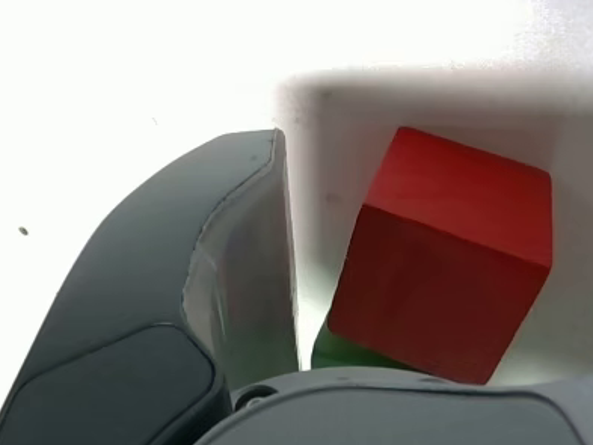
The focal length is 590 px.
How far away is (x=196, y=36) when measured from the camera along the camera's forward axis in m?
0.16

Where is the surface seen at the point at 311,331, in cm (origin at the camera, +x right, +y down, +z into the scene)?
(0.5, 3.8, 20.8)

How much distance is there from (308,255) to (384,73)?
0.07 metres

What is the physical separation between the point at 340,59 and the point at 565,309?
0.309ft

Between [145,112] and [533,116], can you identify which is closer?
[533,116]

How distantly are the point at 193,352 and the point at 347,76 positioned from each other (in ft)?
0.33

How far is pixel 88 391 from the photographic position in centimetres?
6.9

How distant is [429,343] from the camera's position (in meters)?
0.13

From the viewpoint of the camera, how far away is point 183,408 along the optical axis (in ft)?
0.22

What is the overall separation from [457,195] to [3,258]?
0.675 ft

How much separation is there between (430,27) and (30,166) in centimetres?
15.4

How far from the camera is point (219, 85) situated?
16.8 cm

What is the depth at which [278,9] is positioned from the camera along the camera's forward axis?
149 mm

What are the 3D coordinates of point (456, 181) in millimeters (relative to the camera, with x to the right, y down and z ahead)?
(36, -9, 135)

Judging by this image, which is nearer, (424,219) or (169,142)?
(424,219)

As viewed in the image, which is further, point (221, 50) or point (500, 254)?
point (221, 50)

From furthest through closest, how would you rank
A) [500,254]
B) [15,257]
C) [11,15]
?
[15,257], [11,15], [500,254]

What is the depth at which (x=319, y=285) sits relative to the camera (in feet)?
0.64

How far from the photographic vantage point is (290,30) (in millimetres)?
151

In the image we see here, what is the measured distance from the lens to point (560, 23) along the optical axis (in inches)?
5.06

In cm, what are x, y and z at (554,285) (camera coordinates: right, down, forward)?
(7.1, 1.7, 16.5)

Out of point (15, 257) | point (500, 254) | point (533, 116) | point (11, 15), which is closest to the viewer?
point (500, 254)
